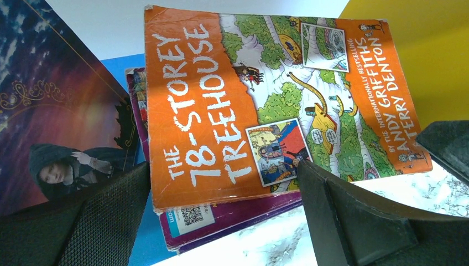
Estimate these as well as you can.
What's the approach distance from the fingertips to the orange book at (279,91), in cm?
4.6 centimetres
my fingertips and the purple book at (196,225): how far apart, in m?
0.043 metres
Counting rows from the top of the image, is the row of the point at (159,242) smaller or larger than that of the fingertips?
larger
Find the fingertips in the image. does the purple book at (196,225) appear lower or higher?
lower
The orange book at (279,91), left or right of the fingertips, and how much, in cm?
3.6 centimetres right
